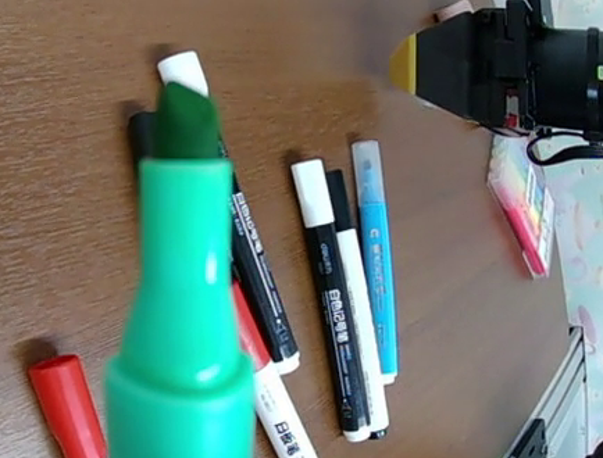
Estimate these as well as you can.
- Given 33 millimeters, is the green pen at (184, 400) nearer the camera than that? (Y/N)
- N.
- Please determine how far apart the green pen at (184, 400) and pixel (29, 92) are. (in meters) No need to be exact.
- 0.18 meters.
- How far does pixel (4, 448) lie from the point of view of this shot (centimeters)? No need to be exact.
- 17 centimeters.
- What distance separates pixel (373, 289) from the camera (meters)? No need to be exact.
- 0.32 meters.
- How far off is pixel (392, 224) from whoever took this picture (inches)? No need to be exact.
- 14 inches.
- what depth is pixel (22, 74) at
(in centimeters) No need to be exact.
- 19 centimeters.
